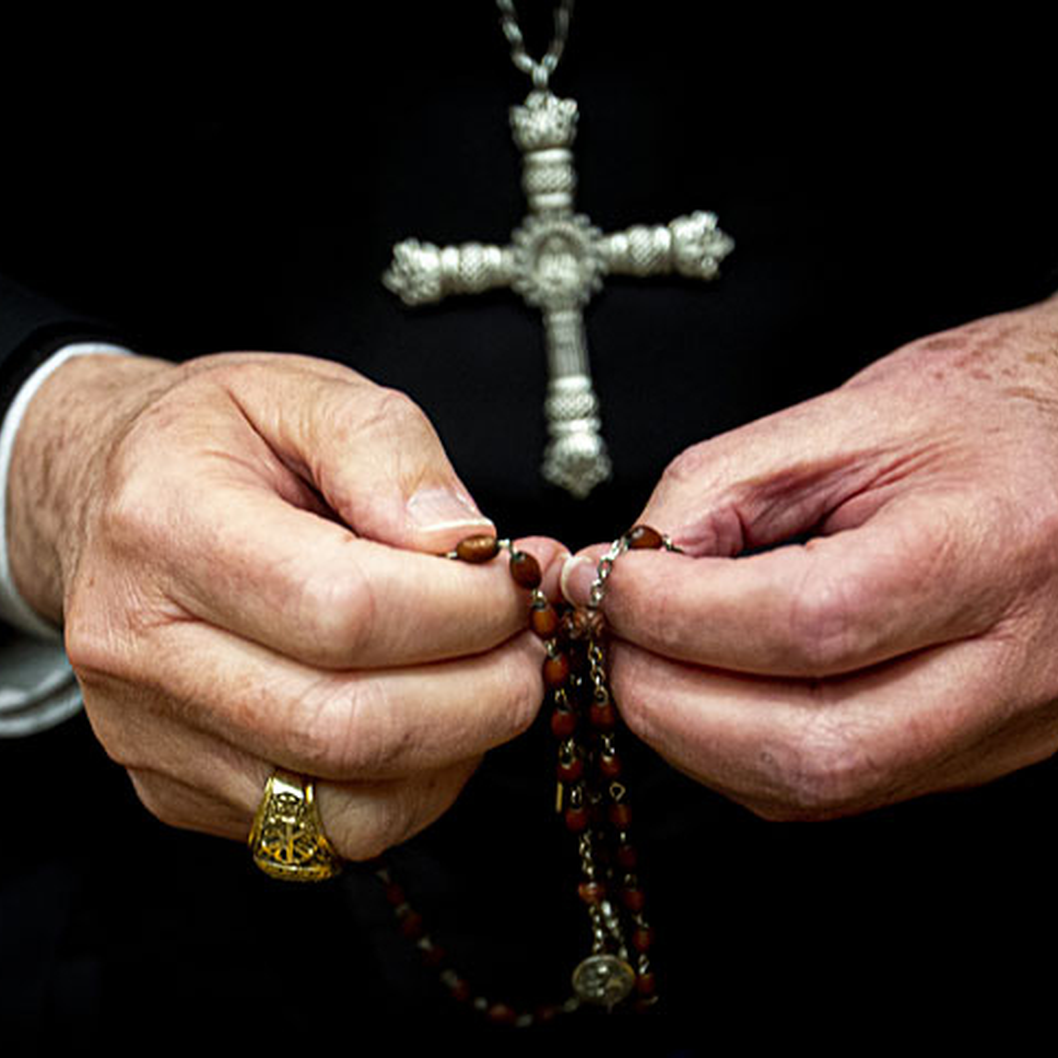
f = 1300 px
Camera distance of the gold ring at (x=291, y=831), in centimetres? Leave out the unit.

22.6

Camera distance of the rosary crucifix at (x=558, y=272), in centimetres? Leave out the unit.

28.9

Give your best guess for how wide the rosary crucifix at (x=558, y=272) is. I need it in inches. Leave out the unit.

3.0

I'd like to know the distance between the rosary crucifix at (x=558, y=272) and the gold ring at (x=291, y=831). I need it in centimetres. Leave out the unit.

13.5

